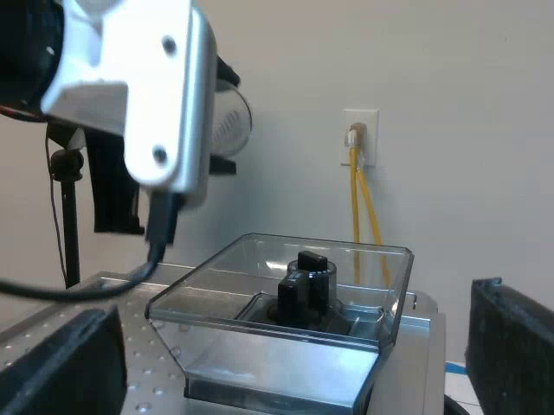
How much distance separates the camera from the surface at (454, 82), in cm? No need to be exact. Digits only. 107
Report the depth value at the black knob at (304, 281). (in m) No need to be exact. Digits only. 0.33
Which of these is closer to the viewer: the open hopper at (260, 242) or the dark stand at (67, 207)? open hopper
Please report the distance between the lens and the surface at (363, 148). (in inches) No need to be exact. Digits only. 45
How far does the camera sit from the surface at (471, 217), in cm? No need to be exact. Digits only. 110
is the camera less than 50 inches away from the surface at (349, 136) Yes
